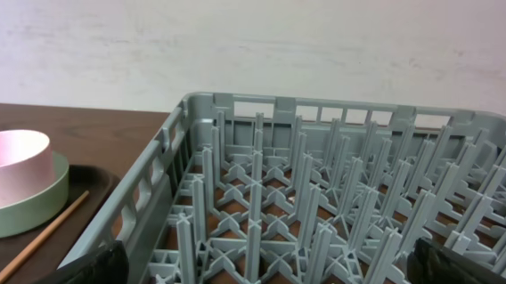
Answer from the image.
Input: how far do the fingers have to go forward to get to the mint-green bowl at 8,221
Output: 15.4 centimeters
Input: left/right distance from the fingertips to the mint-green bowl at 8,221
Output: left: 24.9 centimeters
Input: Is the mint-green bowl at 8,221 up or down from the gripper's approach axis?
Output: down
